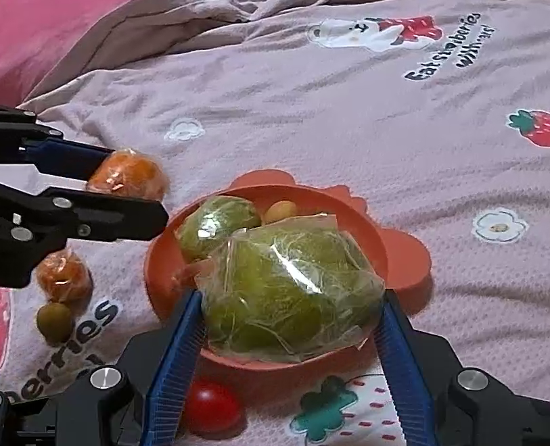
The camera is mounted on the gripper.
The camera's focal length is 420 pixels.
Input: what's the real distance the small brown-green fruit located at (55, 323) to the wrapped green fruit located at (293, 292)
Output: approximately 0.211 m
Input: Checking: how far is the plate located at (405, 265) from my camera right now?
Output: approximately 0.213 m
Input: I want to know how far the wrapped green fruit located at (293, 292) is from the camera.
Output: approximately 0.098 m
Input: I need to know which of the red tomato located at (214, 409) and the small brown-green fruit located at (55, 323) is farther from the camera.
Output: the small brown-green fruit
